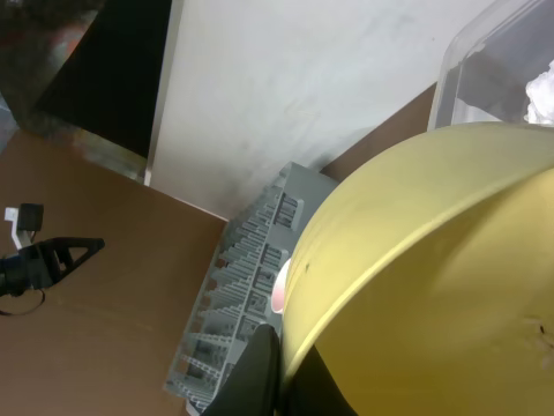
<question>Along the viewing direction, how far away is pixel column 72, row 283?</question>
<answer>approximately 108.3 centimetres</answer>
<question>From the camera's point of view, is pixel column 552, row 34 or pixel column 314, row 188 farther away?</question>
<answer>pixel column 314, row 188</answer>
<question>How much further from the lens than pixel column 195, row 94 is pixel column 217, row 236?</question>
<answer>approximately 55.8 centimetres</answer>
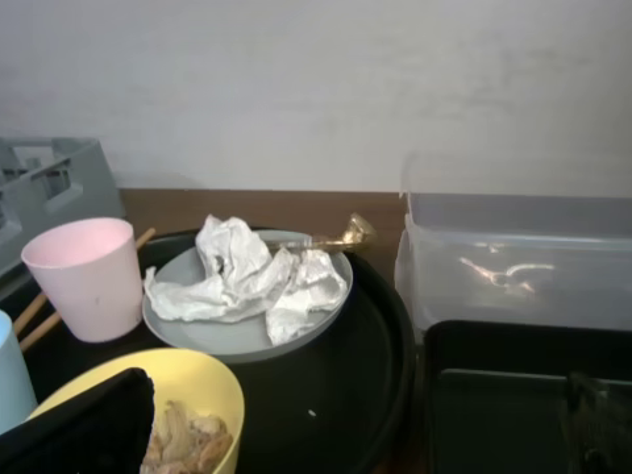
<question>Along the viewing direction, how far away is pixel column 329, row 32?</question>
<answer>approximately 52.9 centimetres</answer>
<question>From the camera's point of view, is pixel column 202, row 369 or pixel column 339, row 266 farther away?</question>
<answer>pixel column 339, row 266</answer>
